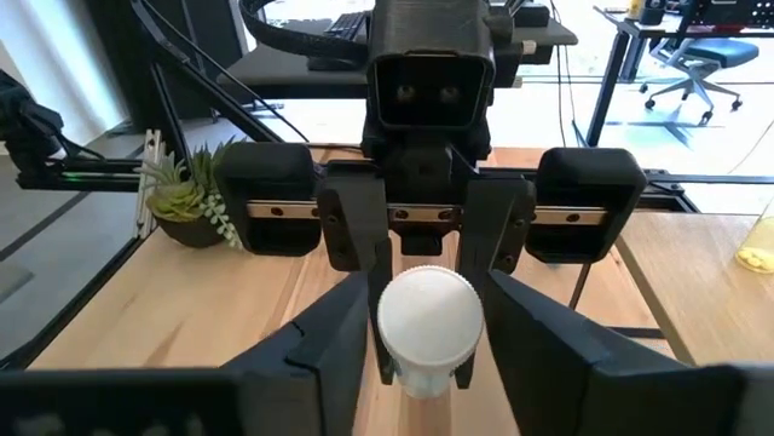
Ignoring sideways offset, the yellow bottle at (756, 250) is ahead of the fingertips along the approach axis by 0.138 m.
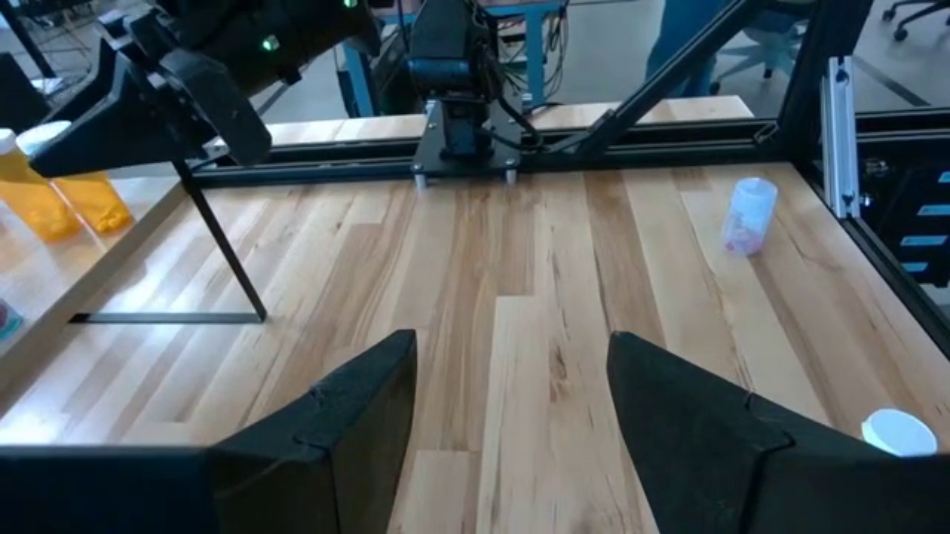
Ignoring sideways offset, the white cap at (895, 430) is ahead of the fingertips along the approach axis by 0.097 m.
